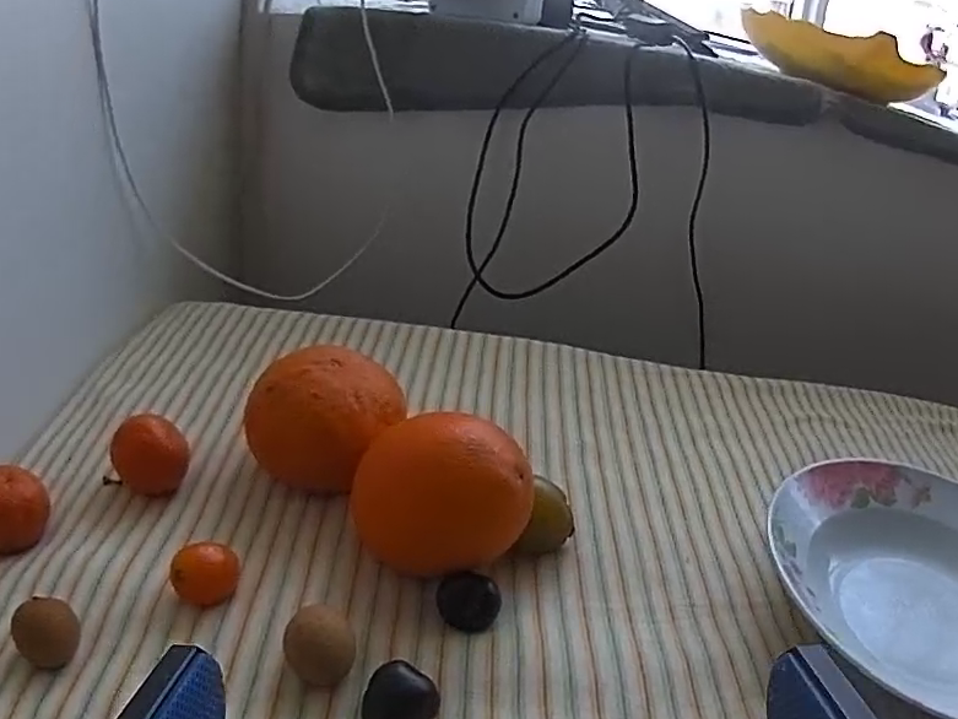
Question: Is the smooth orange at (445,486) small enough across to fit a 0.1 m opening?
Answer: yes

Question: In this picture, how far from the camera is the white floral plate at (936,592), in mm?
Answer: about 315 mm

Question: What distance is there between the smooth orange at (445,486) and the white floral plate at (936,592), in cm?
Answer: about 24.1 cm

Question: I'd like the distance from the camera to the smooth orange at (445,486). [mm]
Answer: about 271 mm

